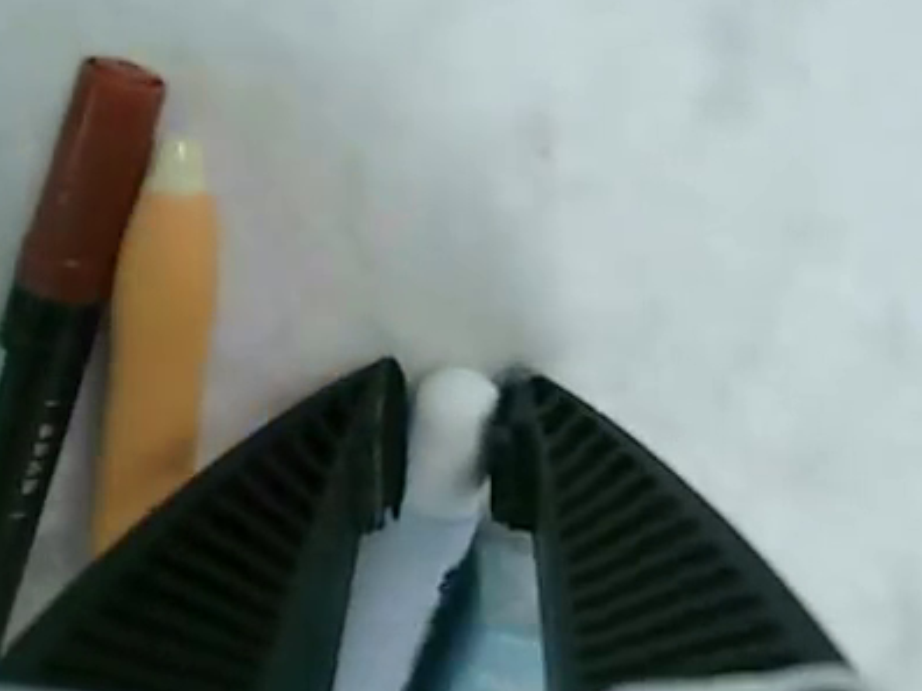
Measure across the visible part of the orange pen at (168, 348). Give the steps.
Actual size ≈ 1.2 cm
Edge pixels: (110, 343), (209, 353)
Size in the image = √((209 − 110)² + (353 − 343)²) = 100 px
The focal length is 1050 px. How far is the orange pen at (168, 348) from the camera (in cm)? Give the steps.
Distance from the camera = focal length × actual size ÷ size in the image = 1050 × 1.2 ÷ 100 = 12.6 cm
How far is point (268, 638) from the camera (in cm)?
9.1
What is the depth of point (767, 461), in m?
0.14
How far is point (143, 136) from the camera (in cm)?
12.0
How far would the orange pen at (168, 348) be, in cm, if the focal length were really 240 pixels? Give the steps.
Distance from the camera = focal length × actual size ÷ size in the image = 240 × 1.2 ÷ 100 = 2.9 cm
